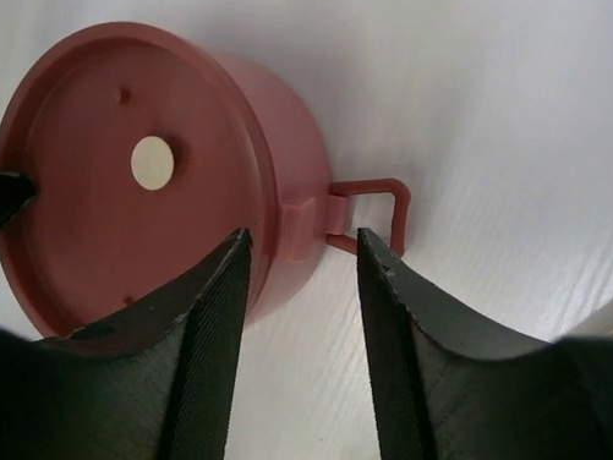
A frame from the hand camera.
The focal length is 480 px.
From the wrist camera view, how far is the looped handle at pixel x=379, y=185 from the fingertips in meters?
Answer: 0.079 m.
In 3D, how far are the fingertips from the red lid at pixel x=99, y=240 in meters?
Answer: 0.107 m.
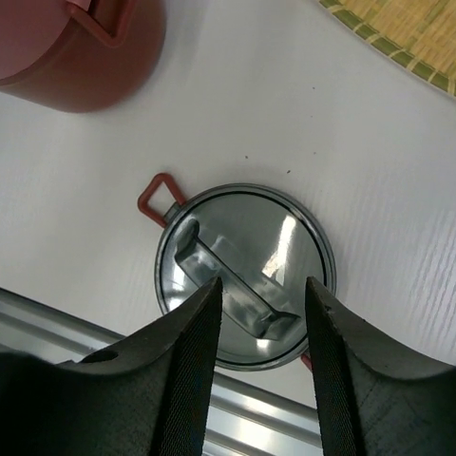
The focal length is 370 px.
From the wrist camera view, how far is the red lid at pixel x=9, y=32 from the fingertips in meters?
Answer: 0.188 m.
